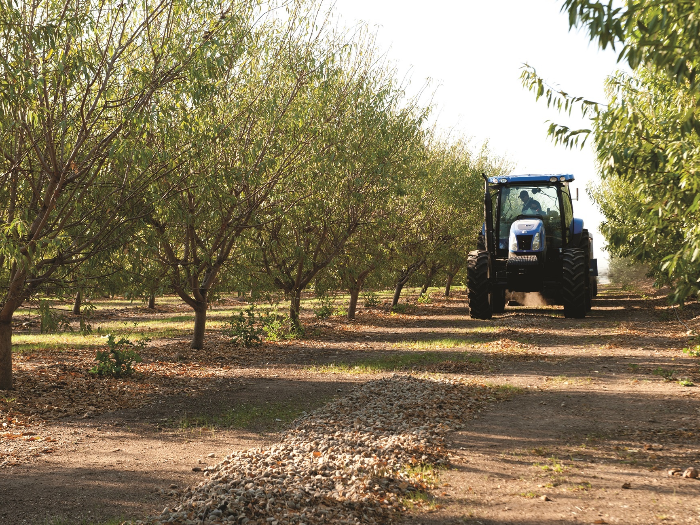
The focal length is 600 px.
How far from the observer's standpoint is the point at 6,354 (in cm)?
895

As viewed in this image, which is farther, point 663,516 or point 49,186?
point 49,186

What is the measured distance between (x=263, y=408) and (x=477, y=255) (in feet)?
32.7

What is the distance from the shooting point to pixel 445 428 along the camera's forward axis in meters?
6.84

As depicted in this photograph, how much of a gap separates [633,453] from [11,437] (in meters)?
6.61

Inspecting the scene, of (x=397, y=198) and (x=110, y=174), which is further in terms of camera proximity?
(x=397, y=198)

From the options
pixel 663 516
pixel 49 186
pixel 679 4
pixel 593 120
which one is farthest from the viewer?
pixel 49 186

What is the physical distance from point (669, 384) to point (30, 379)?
997cm

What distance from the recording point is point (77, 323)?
2117 centimetres

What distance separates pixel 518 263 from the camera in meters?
15.5

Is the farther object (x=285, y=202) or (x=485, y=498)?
(x=285, y=202)

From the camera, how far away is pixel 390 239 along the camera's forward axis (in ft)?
61.5

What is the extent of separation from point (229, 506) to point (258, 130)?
8.58 metres

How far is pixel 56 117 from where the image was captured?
790 centimetres

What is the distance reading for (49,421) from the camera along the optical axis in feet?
24.9

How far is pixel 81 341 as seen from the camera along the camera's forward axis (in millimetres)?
15741

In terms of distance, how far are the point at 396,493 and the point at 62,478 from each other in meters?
3.00

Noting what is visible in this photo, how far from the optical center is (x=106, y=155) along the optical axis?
25.9ft

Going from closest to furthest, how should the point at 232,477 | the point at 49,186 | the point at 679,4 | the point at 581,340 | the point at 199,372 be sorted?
1. the point at 679,4
2. the point at 232,477
3. the point at 49,186
4. the point at 199,372
5. the point at 581,340

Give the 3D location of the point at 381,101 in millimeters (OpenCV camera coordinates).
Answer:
(739, -3760, 14066)

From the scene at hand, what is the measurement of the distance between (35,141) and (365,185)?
821 cm

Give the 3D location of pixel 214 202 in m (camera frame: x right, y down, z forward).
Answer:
(-2.55, -1.14, 11.32)

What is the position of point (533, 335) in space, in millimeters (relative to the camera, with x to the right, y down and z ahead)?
(4541, 1811, 14815)
